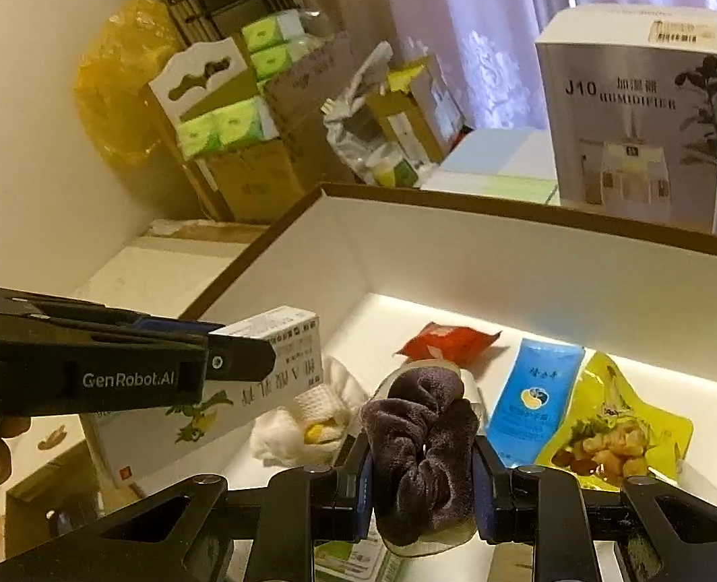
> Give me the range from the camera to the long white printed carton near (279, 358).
It's roughly 0.224 m from the lens.
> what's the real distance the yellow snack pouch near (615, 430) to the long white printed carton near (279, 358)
Roughly 0.174 m.
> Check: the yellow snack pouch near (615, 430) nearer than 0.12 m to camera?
No
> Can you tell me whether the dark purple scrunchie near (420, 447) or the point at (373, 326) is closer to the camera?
The dark purple scrunchie near (420, 447) sits closer.
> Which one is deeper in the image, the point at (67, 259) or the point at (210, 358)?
The farther one is the point at (67, 259).
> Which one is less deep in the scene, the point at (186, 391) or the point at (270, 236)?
Going with the point at (186, 391).
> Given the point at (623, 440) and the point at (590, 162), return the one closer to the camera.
Should be the point at (623, 440).
